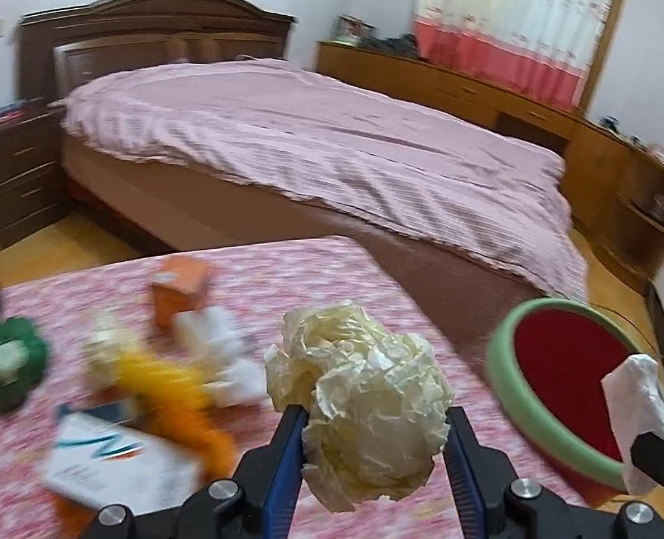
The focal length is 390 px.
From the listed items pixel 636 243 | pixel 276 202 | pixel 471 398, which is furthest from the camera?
pixel 636 243

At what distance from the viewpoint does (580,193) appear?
2391mm

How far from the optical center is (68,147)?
129.9 cm

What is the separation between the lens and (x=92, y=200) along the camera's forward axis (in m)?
1.40

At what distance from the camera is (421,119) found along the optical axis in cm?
175.7

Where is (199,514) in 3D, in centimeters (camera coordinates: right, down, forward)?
(-2.8, 4.7, 6.3)

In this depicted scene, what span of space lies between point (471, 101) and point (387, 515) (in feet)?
10.14

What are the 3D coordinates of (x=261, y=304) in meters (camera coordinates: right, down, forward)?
(-0.067, 0.032, 0.362)

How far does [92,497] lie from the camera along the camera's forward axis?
14.8 centimetres

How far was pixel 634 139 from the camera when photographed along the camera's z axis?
7.661ft

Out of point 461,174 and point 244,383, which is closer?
point 244,383

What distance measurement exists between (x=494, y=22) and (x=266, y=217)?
2967mm

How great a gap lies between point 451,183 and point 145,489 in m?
0.91

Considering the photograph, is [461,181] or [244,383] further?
[461,181]

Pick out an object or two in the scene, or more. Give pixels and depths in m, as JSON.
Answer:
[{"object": "orange carton", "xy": [182, 293], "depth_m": 0.288}, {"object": "leaflet", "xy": [112, 461], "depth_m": 0.168}]

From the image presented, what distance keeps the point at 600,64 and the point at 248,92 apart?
2718 millimetres

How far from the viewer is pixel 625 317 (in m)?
1.59

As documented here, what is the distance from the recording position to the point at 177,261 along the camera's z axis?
31.4 centimetres
